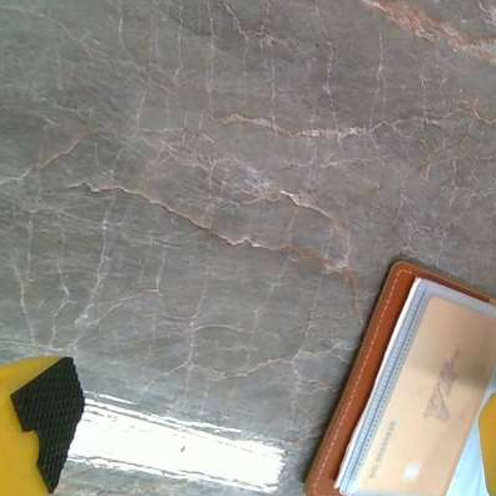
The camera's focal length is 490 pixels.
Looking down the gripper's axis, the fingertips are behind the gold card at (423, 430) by 8.1 centimetres.
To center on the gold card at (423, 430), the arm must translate right.
